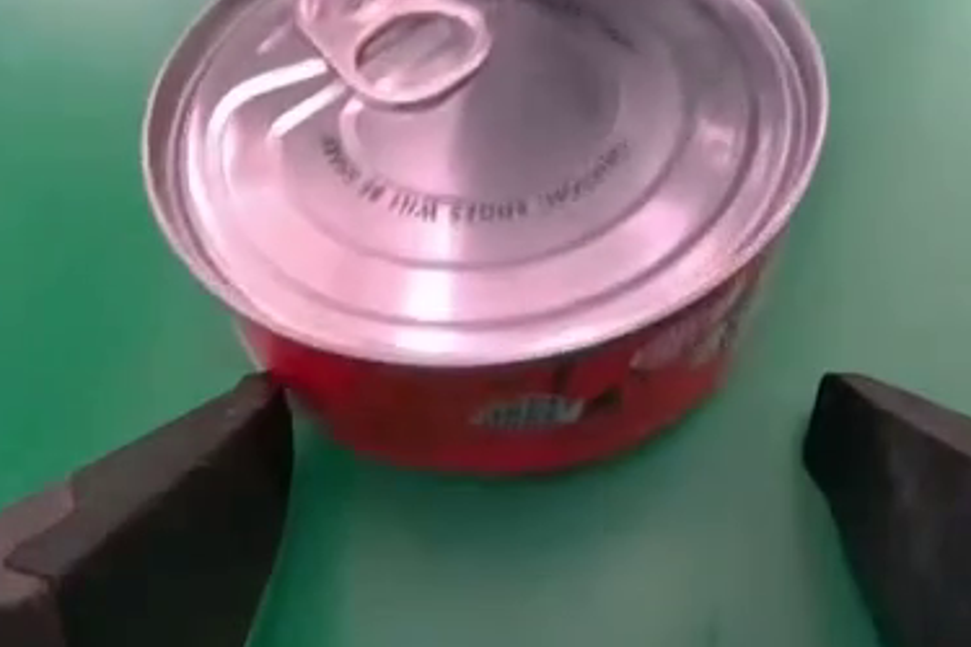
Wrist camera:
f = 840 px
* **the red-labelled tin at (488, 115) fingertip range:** 4.0 cm
